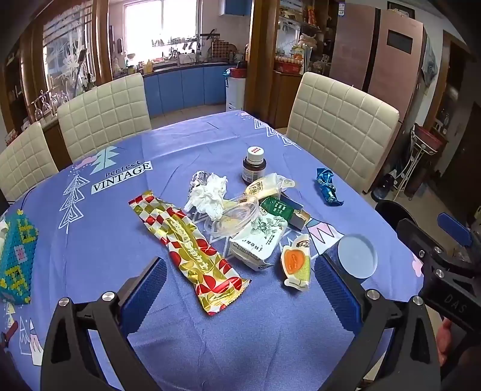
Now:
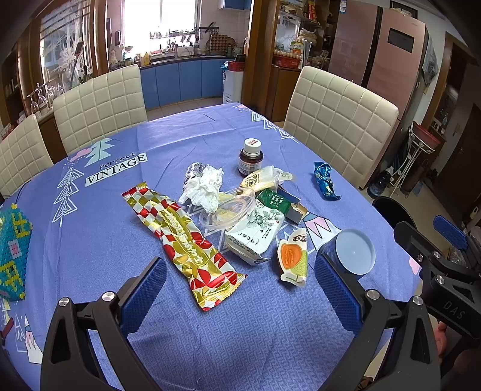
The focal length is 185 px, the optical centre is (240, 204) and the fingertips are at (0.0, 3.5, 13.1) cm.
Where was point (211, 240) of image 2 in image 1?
[216, 246]
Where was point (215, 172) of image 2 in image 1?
[219, 180]
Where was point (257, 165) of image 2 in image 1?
[260, 173]
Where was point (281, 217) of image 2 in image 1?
[284, 224]
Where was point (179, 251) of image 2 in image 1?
[184, 258]
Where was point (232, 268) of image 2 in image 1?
[237, 274]
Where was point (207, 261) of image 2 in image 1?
[212, 267]
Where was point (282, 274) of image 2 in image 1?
[285, 279]
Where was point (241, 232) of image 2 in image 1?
[245, 239]
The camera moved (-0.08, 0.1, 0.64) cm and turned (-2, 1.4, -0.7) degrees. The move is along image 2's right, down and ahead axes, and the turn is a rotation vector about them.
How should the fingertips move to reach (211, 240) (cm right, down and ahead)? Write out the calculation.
Match in image 1: (216, 246)
Lens distortion: small
Corrected for the turn = (216, 246) rotated by (2, -1.4, 0.7) degrees = (211, 239)
Disparity in y = 239 - 240 = -1 px, too small to triangulate
Depth by eye ≈ 25.3 cm
Right of the camera = (x - centre x) * depth / focal length = (211 - 240) * 25.3 / 185 = -4.0 cm
Down from the camera = (y - centre y) * depth / focal length = (240 - 204) * 25.3 / 185 = 4.9 cm
Offset = (right, down, depth) - fingertips = (-4.0, 4.9, 25.3) - (0.0, 3.5, 13.1) = (-4.0, 1.4, 12.2) cm
If I closed now, would that point be between the fingertips? no
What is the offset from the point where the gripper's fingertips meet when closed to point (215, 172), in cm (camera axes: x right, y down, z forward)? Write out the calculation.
Match in image 1: (219, 180)
Lens distortion: small
Corrected for the turn = (219, 180) rotated by (2, -1.4, 0.7) degrees = (215, 173)
Disparity in y = 173 - 172 = 1 px, too small to triangulate
Depth by eye ≈ 31.4 cm
Right of the camera ≈ -4.4 cm
Down from the camera ≈ -5.5 cm
Offset = (right, down, depth) - fingertips = (-4.4, -5.5, 31.4) - (0.0, 3.5, 13.1) = (-4.4, -9.0, 18.3) cm
If I closed now, would that point be between the fingertips? no
